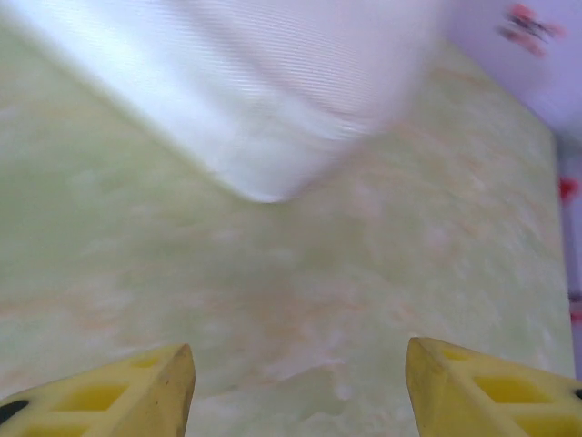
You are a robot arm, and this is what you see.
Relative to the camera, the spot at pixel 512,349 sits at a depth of 0.309 metres.
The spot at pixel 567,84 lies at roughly 0.455 metres from the camera.
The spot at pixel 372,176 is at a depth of 0.291 metres.
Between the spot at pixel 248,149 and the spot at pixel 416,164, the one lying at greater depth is the spot at pixel 416,164.
